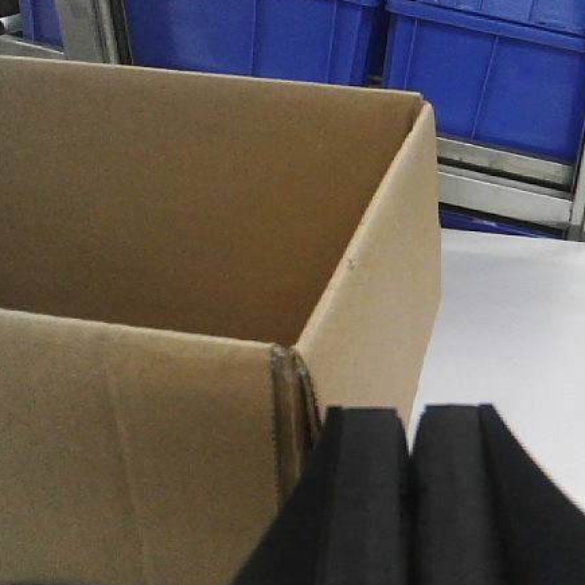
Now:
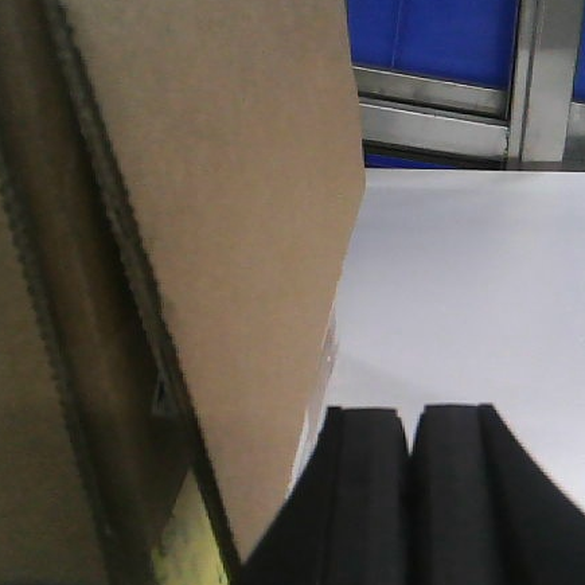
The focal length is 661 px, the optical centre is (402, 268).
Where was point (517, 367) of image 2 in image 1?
[553, 446]
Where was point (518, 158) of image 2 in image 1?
[580, 227]
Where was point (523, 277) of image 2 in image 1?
[569, 357]
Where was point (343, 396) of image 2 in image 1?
hidden
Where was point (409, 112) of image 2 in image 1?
[483, 182]
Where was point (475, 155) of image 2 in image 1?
[540, 222]
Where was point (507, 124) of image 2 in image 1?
[572, 198]
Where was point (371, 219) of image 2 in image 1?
[442, 284]
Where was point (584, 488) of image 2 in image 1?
out of view
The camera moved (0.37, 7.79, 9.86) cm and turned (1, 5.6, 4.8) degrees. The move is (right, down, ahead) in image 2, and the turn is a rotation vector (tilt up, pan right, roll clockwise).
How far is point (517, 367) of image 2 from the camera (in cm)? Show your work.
Same point in image 1: (553, 446)
Lens distortion: small
Corrected for the turn = (553, 446) rotated by (-1, -5.6, -4.8) degrees = (501, 445)
Shift in y = 445 - 367 = 78 px
Pixels from centre = 445 - 268 = 177 px
Depth = (focal length * move down - pixels from centre * move ahead) / shift = (661 * 7.79 - 177 * 9.86) / 78 = (5149.19 - 1745.22) / 78 = 3403.97 / 78 = 43.6 cm
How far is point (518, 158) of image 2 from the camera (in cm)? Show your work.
Same point in image 1: (580, 227)
Lens distortion: small
Corrected for the turn = (580, 227) rotated by (-1, -5.6, -4.8) degrees = (509, 228)
Shift in y = 228 - 158 = 70 px
Pixels from centre = 228 - 268 = -40 px
Depth = (focal length * move down - pixels from centre * move ahead) / shift = (661 * 7.79 - (-40) * 9.86) / 70 = (5149.19 - (-394.4)) / 70 = 5543.59 / 70 = 79.2 cm
